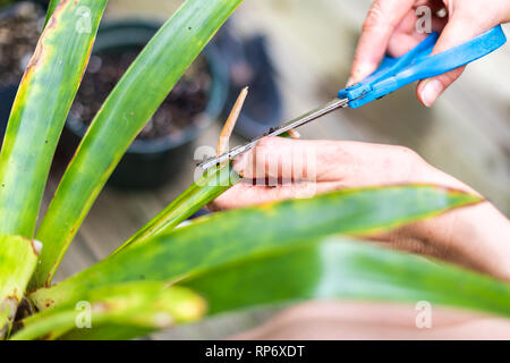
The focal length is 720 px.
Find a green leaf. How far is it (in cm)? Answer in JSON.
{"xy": [257, 234], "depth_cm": 34.7}
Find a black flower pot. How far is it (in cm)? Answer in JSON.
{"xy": [161, 149], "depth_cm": 61.5}
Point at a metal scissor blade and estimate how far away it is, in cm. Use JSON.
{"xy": [277, 132], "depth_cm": 45.0}
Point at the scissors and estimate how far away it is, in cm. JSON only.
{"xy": [387, 82], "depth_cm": 46.1}
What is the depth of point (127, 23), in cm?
63.9
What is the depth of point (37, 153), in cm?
41.2
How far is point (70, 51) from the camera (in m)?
0.417
